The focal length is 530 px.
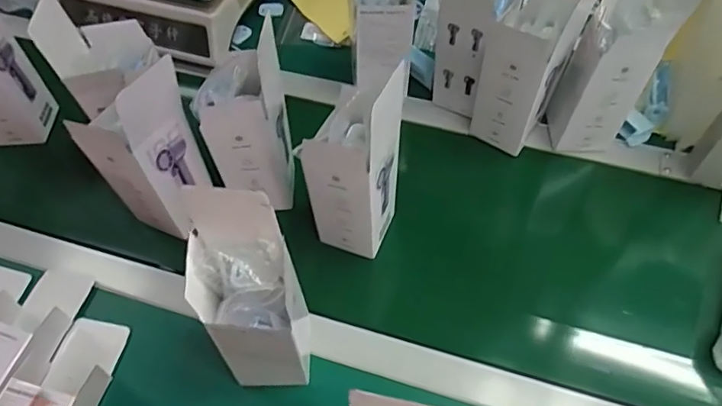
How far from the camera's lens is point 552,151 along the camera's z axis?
2.280 ft

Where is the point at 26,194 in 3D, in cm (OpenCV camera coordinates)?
(-52.4, -1.4, 82.8)

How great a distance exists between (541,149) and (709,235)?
0.230 meters

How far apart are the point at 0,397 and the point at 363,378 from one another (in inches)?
13.59

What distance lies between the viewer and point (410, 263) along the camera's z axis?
812 millimetres

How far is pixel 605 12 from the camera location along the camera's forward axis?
0.587m

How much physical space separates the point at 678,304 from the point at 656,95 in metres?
0.330

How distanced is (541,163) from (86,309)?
0.602 m

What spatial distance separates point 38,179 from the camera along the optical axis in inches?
32.37

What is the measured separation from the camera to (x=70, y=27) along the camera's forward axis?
55.0 centimetres

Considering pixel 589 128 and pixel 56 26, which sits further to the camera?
pixel 589 128

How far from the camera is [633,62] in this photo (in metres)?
0.569

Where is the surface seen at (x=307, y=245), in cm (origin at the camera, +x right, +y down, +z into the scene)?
(-7.6, 6.1, 76.3)

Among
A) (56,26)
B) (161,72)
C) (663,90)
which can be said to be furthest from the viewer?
(663,90)

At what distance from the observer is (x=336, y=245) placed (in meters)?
0.629

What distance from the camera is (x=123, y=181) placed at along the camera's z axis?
22.21 inches

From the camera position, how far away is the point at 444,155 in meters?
0.756

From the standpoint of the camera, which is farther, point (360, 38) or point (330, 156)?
point (360, 38)

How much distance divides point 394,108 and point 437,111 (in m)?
0.264

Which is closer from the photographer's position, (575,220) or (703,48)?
(703,48)

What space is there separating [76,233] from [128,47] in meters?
0.445

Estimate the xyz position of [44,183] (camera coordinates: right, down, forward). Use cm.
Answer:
(-49.7, -3.1, 83.0)

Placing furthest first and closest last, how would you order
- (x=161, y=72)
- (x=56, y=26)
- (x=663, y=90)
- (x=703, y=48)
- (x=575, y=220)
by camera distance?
(x=575, y=220)
(x=663, y=90)
(x=703, y=48)
(x=56, y=26)
(x=161, y=72)
